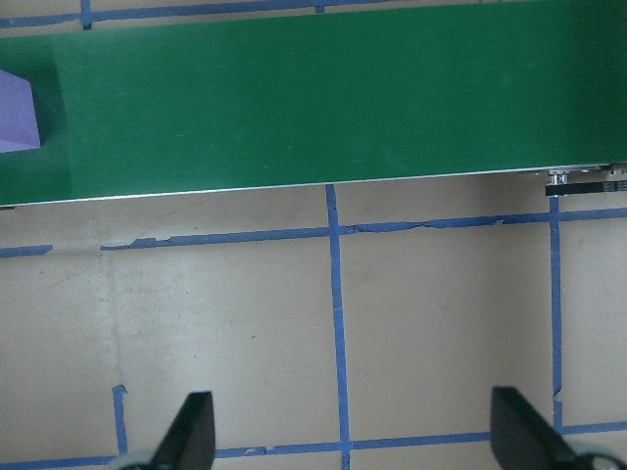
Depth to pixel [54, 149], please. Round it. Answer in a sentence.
The camera depth at pixel [54, 149] is 16 inches.

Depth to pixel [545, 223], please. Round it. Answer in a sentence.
The camera depth at pixel [545, 223] is 20 inches.

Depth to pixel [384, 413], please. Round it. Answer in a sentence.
The camera depth at pixel [384, 413] is 20 inches.

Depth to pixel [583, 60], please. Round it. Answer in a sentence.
The camera depth at pixel [583, 60] is 16 inches.

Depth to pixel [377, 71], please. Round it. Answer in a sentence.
The camera depth at pixel [377, 71] is 16 inches.

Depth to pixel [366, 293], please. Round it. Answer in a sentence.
The camera depth at pixel [366, 293] is 20 inches.

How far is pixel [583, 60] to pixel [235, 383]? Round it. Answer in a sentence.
The actual distance between pixel [583, 60] and pixel [235, 383] is close to 19 inches.

